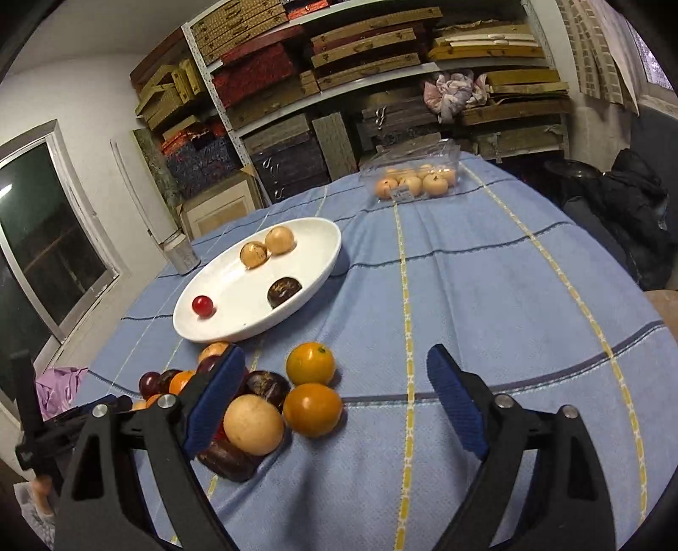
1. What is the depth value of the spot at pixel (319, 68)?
The camera is 994 mm from the spot at pixel (319, 68).
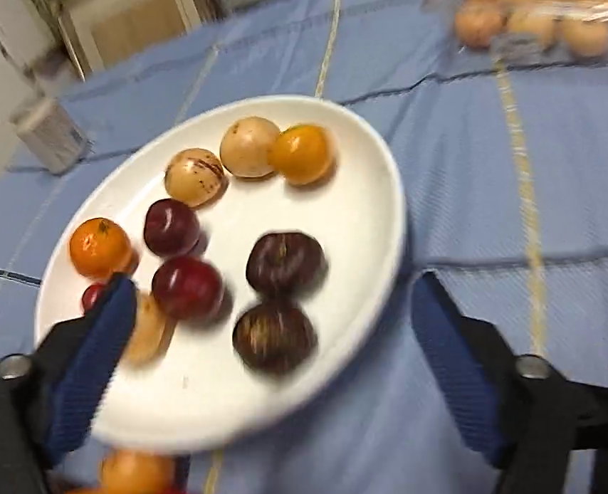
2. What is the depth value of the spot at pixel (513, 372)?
The camera is 78 mm from the spot at pixel (513, 372).
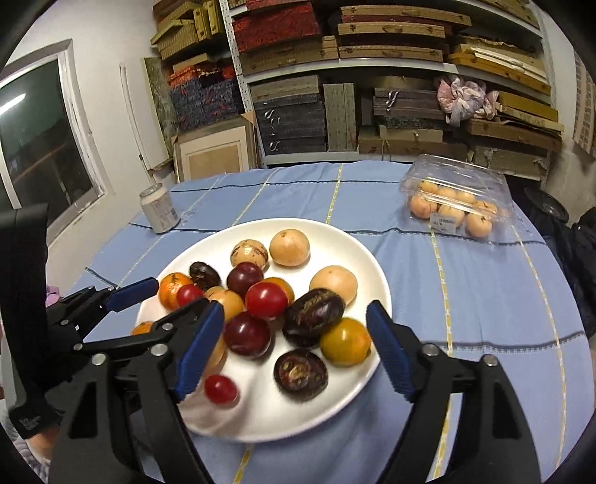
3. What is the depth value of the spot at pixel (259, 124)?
The camera is 1203 mm from the spot at pixel (259, 124).
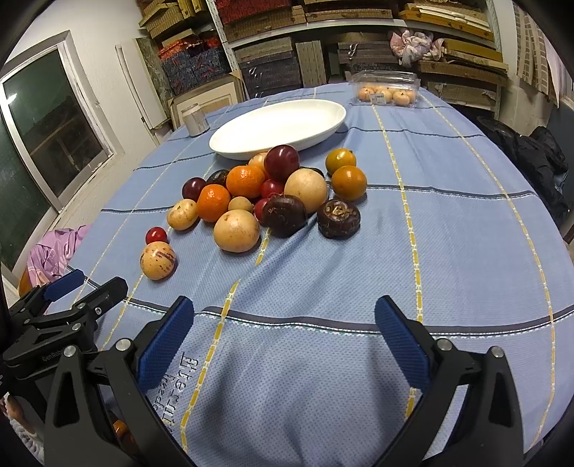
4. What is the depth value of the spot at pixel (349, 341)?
The camera is 140 mm from the spot at pixel (349, 341).
